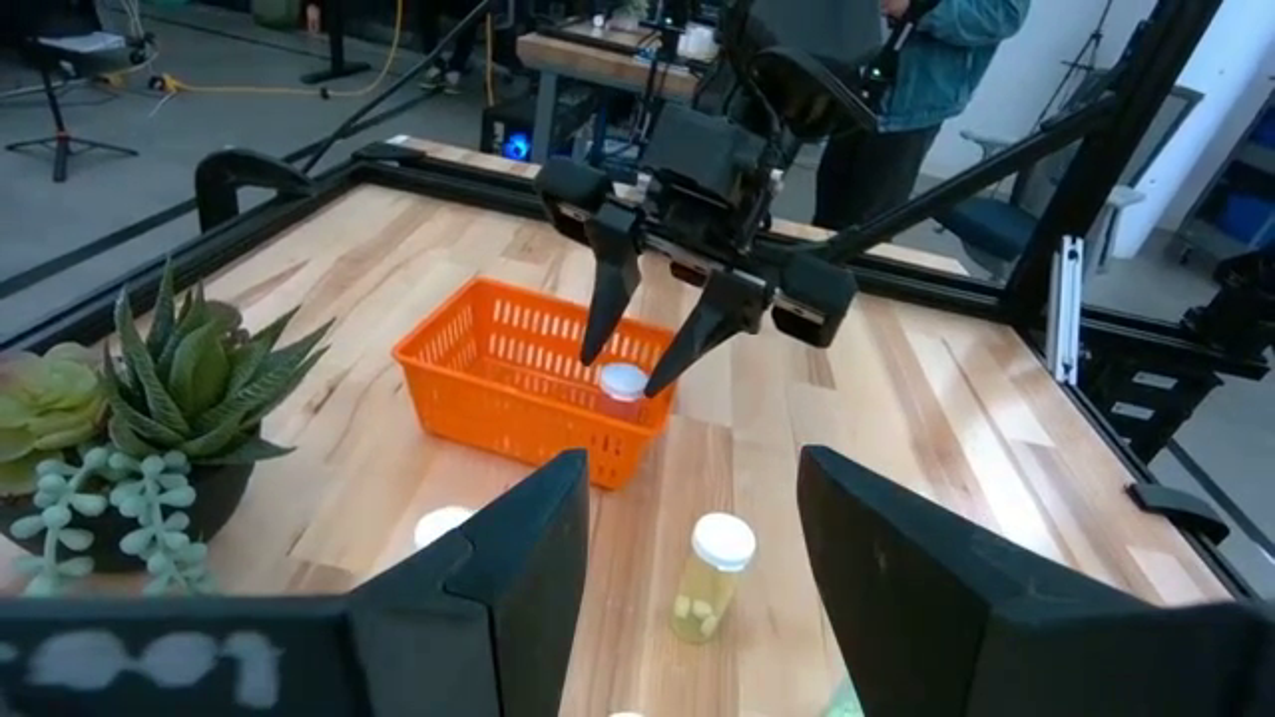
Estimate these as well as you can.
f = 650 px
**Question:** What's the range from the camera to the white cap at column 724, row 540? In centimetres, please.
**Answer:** Approx. 27.2cm

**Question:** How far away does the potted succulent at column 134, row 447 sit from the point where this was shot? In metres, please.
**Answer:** Approx. 0.233m

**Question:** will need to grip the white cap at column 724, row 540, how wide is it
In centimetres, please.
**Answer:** Approx. 2.6cm

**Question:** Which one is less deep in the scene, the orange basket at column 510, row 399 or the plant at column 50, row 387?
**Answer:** The plant

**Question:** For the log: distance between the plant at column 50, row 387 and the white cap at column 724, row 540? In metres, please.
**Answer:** Approx. 0.273m

